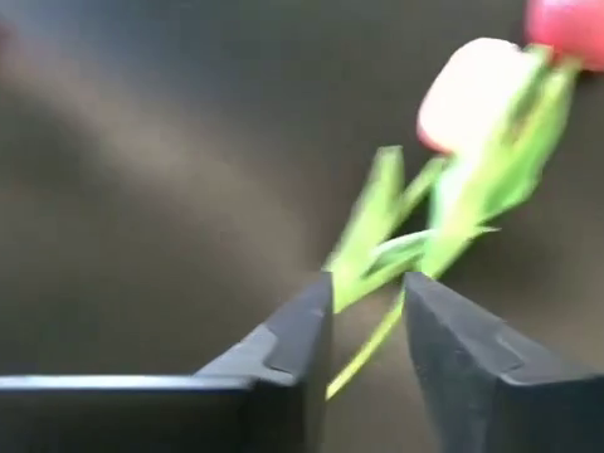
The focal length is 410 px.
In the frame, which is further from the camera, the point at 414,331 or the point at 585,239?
the point at 585,239

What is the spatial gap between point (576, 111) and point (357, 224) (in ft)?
0.35

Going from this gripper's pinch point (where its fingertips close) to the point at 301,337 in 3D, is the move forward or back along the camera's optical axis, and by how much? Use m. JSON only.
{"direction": "back", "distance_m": 0.038}

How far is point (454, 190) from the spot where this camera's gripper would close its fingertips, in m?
0.07

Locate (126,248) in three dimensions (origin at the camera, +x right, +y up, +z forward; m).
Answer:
(-0.099, -0.012, 0.242)

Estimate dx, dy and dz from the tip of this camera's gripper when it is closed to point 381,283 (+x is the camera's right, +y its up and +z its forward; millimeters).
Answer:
(18, -10, 86)

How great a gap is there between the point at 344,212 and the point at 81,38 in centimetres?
18.6

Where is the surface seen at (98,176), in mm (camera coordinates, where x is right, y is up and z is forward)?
(-116, 29, 246)

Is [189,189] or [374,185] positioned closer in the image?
[374,185]

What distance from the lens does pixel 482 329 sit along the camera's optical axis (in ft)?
0.23

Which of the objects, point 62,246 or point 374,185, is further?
point 62,246

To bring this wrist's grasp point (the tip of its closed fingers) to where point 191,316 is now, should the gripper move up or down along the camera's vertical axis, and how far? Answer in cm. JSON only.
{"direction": "down", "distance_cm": 3.2}

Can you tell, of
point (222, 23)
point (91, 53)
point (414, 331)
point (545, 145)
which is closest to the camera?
point (414, 331)

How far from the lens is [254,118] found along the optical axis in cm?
21.4

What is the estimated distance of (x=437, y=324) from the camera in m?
0.08

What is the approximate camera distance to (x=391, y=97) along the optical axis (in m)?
0.19

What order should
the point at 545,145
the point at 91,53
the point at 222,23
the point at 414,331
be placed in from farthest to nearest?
the point at 91,53
the point at 222,23
the point at 545,145
the point at 414,331

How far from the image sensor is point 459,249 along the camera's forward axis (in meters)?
0.18

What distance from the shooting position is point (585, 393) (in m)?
0.04

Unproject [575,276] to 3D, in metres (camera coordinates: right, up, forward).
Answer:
(0.121, -0.022, 0.170)

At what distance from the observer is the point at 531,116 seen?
5.99 inches

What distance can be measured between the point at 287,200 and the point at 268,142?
3.1 cm

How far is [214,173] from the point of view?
22.3cm

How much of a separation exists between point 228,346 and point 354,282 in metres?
0.08

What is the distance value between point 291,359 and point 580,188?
0.17 metres

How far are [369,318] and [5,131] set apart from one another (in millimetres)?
248

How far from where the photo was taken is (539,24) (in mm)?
147
